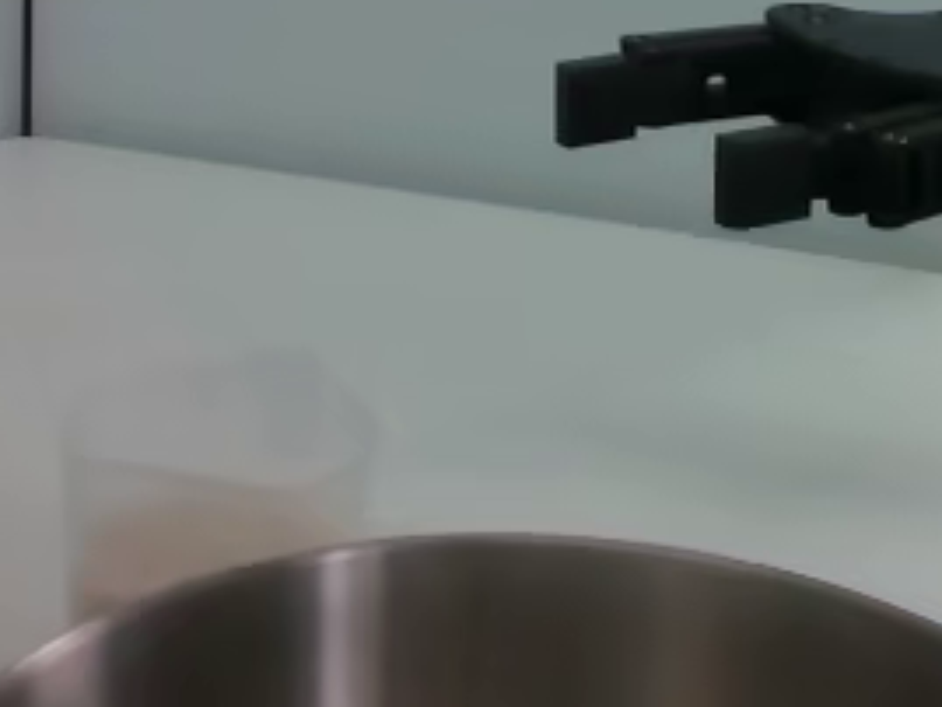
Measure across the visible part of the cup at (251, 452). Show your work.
Real size ~ 7.5 cm
Edges: (67, 509), (368, 416)
Apparent size = sqrt((368 - 67)**2 + (509 - 416)**2) = 315 px
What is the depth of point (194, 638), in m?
0.39
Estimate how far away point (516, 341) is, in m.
0.73
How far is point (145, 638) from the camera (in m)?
0.38
